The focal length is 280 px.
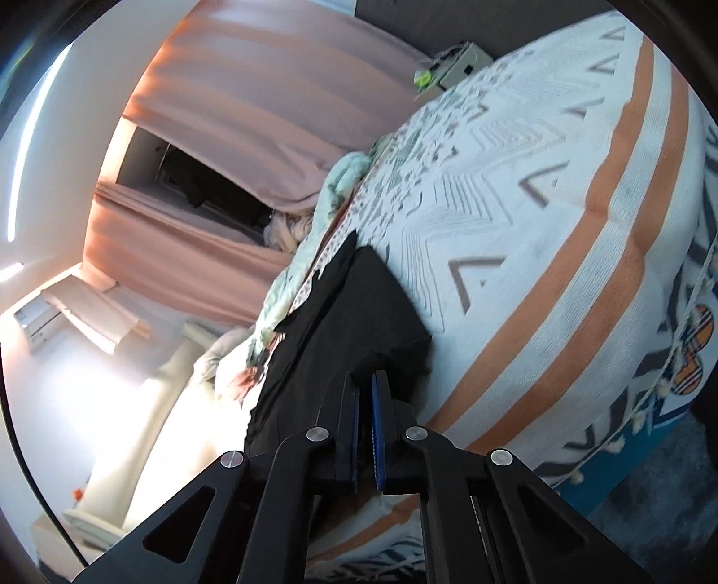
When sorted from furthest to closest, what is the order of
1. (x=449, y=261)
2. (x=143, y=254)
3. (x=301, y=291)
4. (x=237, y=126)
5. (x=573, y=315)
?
(x=143, y=254) > (x=237, y=126) > (x=301, y=291) > (x=449, y=261) > (x=573, y=315)

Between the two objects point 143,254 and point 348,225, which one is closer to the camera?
point 348,225

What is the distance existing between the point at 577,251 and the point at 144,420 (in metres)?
1.778

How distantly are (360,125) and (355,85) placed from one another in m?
0.267

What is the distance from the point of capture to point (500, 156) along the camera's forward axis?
183 mm

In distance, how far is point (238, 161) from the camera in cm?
138.2

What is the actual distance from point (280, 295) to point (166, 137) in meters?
1.376

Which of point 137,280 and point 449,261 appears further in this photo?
point 137,280

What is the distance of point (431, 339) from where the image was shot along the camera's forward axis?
0.172m

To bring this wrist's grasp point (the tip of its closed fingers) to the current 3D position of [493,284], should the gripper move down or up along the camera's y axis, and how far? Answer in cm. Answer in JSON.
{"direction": "up", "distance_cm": 5.1}

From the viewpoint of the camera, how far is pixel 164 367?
148.9cm

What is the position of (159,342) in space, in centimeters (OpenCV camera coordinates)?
(-156.4, 25.0, 170.4)

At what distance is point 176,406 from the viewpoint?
131.2cm

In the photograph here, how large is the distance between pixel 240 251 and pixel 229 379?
0.843 metres

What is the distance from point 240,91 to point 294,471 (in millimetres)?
1900

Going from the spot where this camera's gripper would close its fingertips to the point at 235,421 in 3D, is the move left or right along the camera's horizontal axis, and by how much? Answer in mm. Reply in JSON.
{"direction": "left", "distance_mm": 579}

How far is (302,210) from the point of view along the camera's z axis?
154.6 centimetres

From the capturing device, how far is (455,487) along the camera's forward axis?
0.054 m

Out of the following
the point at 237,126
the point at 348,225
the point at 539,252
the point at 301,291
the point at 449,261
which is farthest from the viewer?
the point at 237,126

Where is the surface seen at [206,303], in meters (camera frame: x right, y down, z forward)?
(-1.162, -0.049, 1.831)

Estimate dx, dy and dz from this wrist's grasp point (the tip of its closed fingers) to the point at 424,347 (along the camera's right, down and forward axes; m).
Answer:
(0.037, -0.014, 0.037)

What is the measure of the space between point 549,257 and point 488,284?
0.041 metres

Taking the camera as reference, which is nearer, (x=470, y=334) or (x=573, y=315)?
(x=573, y=315)

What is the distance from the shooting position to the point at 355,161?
117.7 centimetres

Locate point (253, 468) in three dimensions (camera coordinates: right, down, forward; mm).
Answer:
(-32, 46, 67)

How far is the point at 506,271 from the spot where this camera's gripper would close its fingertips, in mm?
99

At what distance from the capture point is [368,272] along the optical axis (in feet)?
1.083
